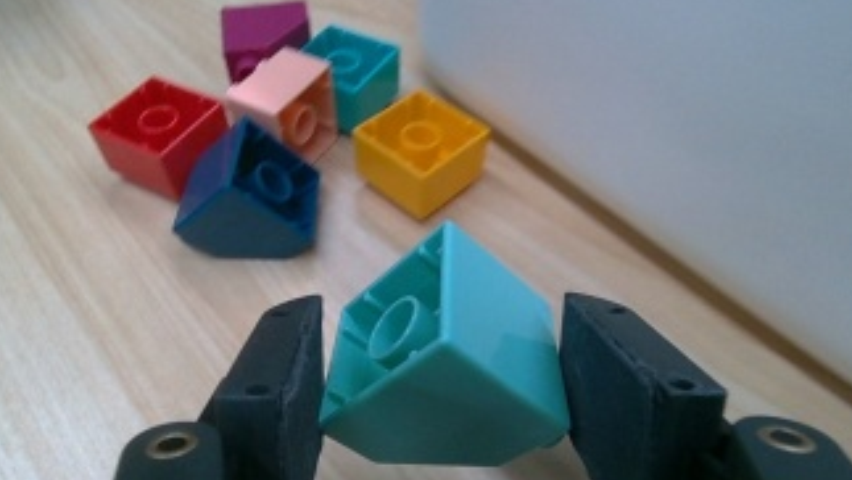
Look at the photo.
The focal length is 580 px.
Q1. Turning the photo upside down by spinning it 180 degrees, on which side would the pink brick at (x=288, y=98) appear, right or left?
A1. right

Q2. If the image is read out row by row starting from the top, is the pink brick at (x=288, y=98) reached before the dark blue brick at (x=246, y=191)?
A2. yes

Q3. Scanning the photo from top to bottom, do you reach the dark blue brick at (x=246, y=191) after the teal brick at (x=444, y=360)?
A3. no

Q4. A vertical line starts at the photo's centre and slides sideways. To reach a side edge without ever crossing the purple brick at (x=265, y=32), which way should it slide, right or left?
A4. right

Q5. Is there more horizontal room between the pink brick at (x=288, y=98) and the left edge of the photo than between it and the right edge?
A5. no

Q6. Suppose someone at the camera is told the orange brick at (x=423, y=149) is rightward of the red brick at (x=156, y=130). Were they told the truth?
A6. yes

